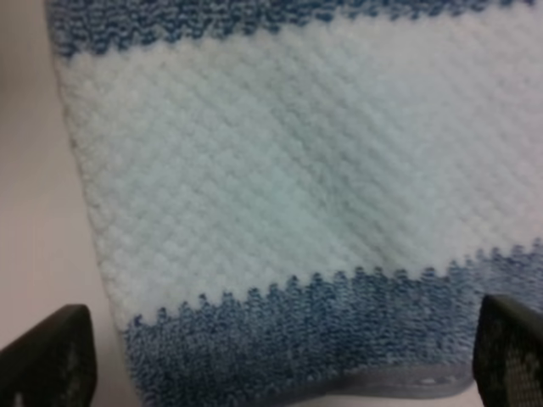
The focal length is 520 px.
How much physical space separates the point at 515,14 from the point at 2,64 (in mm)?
167

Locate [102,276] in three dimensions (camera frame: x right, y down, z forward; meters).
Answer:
(-0.061, 0.026, 0.184)

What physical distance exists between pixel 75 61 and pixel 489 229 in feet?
0.492

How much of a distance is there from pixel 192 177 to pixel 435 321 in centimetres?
10.1

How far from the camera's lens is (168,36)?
0.161m

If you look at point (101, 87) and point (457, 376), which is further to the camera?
point (457, 376)

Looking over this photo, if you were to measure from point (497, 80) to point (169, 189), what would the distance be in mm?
117

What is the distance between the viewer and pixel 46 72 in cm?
16.9

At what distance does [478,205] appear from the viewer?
0.183 meters

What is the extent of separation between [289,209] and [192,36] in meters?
0.066

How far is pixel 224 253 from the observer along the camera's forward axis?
18.2cm

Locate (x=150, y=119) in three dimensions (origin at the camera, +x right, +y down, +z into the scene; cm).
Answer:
(-4.0, -2.8, 16.8)

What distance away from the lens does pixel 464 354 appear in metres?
0.191

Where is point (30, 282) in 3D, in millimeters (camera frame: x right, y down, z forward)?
(-85, 27, 184)

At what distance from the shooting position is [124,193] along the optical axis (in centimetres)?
17.2

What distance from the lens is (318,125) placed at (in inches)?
6.70

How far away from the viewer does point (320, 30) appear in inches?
6.34

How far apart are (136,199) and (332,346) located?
88 millimetres

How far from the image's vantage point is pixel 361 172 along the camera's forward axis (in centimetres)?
17.3

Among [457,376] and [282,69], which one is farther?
[457,376]
